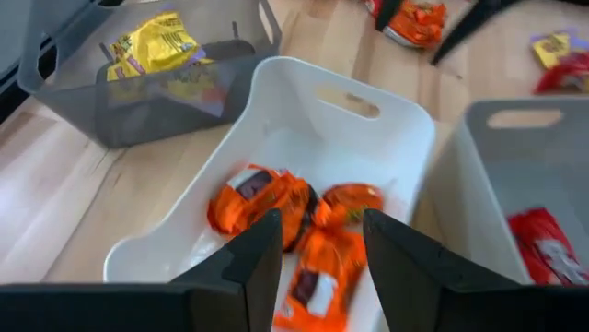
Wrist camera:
Q1. To place the white tray near <405, 138> at the orange candy near <268, 197>, which direction across the image would it travel, left or right?
A1. left

Q2. can you tell me if the white tray near <405, 138> is down or up from the orange candy near <268, 197> in the picture?
A2. up

